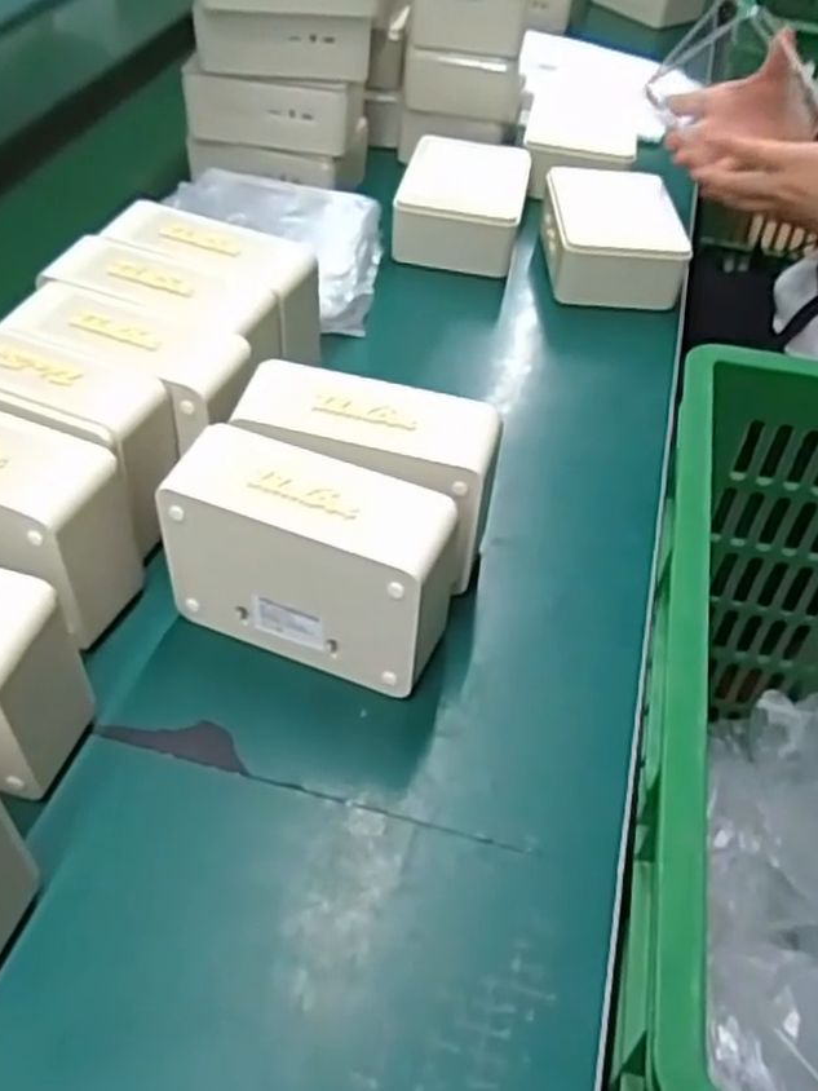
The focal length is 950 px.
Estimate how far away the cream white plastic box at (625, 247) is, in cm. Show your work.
Edges: (541, 241), (690, 241)
Actual size ~ 12.7 cm
Apparent size = 690 - 541 = 149 px
Distance = focal length * actual size / apparent size = 950 * 12.7 / 149 = 81.0 cm
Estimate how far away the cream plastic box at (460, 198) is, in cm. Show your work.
Edges: (470, 141), (450, 272)
Actual size ~ 11.5 cm
Apparent size = sqrt((470 - 450)**2 + (272 - 141)**2) = 133 px
Distance = focal length * actual size / apparent size = 950 * 11.5 / 133 = 82.1 cm
